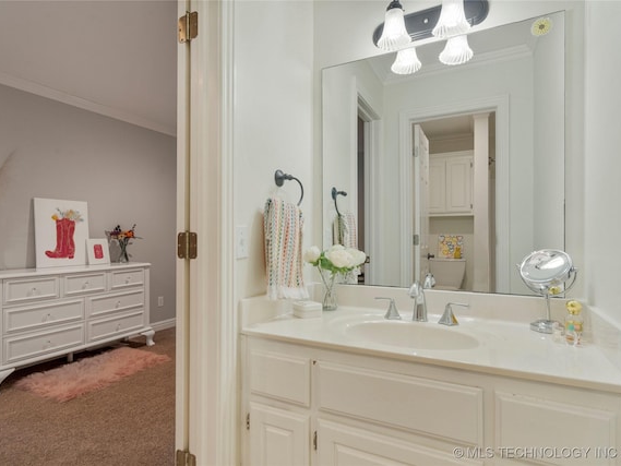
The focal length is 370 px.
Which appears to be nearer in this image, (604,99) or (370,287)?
(604,99)

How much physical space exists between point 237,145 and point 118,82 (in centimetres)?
247

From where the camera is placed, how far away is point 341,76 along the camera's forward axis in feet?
6.11

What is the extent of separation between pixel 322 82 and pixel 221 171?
0.91 m

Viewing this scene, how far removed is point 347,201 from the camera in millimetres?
1878

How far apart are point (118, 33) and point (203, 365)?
2270 millimetres

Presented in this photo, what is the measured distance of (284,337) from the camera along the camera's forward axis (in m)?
1.27

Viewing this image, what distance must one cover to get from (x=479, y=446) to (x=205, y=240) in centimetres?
102

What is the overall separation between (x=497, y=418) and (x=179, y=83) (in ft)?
4.84

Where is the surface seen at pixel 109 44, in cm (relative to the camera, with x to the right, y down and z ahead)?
(-139, -131, 252)

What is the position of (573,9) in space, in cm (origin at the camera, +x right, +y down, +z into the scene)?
(100, -85, 141)

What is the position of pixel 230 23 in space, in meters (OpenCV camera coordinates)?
(-0.29, -0.75, 1.31)

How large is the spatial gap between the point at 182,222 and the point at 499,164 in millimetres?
1321

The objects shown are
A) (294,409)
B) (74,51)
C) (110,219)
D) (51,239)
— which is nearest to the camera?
(294,409)

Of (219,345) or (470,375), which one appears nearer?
(470,375)

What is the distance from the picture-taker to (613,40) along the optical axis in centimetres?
107

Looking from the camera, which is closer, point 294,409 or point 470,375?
point 470,375

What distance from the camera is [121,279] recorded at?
349 cm

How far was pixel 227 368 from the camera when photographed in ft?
4.28

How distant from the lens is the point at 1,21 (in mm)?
2244

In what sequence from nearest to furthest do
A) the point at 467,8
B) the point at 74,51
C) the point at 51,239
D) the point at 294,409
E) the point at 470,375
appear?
the point at 470,375 → the point at 294,409 → the point at 467,8 → the point at 74,51 → the point at 51,239

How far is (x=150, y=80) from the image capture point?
3104mm

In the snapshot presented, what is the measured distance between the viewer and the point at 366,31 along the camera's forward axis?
1798 mm
